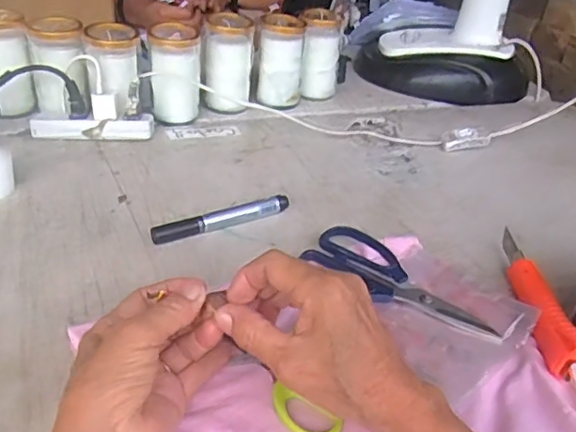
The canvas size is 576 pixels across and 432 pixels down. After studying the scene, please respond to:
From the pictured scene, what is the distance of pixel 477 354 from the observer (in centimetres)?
42.1

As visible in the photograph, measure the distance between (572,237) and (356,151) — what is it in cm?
26.3

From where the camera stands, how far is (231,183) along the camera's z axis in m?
0.61

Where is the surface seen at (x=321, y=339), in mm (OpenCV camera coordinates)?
(18, 65, 306)

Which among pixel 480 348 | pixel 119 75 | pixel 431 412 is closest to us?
pixel 431 412

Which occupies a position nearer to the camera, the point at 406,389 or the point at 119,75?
the point at 406,389

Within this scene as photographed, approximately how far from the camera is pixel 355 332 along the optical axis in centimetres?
30.8

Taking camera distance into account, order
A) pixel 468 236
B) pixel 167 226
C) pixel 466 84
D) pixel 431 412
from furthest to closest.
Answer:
pixel 466 84 → pixel 468 236 → pixel 167 226 → pixel 431 412

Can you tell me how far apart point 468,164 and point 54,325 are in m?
0.50

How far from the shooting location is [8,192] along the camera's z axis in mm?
559

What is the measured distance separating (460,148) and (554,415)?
42.0cm

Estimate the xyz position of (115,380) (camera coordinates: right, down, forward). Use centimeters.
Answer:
(-8.5, 8.1, 28.5)

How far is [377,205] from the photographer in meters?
0.61

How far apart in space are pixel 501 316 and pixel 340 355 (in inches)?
7.98

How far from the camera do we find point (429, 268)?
0.50 m

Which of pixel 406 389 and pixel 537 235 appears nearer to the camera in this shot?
pixel 406 389

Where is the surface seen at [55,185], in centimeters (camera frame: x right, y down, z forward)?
(-23.2, -3.1, 58.2)

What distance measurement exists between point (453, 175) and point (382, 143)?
0.361 ft

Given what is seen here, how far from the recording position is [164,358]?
1.180 feet

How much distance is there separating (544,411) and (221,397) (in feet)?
0.68

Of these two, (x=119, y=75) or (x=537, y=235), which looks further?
(x=119, y=75)

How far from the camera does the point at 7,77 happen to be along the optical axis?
2.228 ft

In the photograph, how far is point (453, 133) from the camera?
28.94 inches
